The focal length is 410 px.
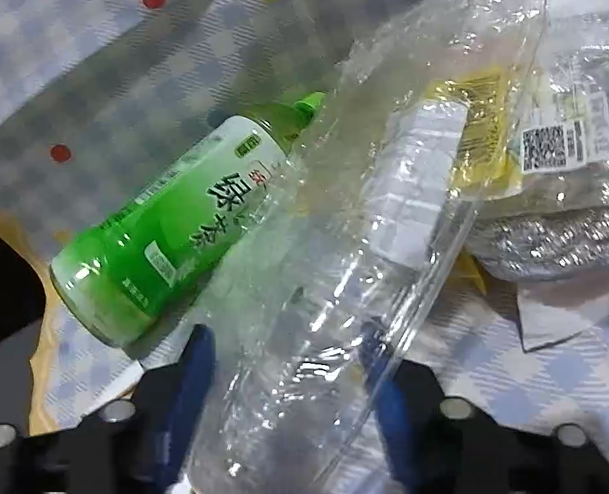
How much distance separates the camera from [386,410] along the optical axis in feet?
0.280

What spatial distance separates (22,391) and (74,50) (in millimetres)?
238

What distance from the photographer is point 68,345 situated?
24.6cm

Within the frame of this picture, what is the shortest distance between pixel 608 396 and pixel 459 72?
0.438 ft

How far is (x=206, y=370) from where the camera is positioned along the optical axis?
0.341ft

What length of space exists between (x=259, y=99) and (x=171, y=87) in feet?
0.203

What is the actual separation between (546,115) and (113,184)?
10.96 inches

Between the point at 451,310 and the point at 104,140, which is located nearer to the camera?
the point at 451,310

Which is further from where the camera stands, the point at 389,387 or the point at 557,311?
the point at 557,311

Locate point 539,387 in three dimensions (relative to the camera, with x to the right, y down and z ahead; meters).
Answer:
(0.090, 0.054, 0.130)

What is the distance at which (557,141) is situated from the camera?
114mm

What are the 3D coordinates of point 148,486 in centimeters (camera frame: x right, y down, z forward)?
(-2.8, 4.5, 6.2)

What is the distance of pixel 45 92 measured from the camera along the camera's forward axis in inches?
8.50

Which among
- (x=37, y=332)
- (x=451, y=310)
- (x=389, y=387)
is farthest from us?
(x=37, y=332)

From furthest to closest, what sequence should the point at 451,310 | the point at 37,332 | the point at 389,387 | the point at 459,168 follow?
the point at 37,332 → the point at 451,310 → the point at 459,168 → the point at 389,387

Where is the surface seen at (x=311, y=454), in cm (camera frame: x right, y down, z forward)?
(0.2, 5.1, 9.1)

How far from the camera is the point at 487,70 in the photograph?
12.2 cm

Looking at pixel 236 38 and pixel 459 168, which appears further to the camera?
pixel 236 38

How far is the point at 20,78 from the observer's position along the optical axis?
0.205 metres

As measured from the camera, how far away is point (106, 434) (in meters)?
0.065

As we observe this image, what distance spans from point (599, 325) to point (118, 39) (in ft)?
0.989

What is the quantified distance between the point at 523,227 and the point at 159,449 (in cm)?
12.3

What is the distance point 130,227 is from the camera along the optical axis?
20.2 cm
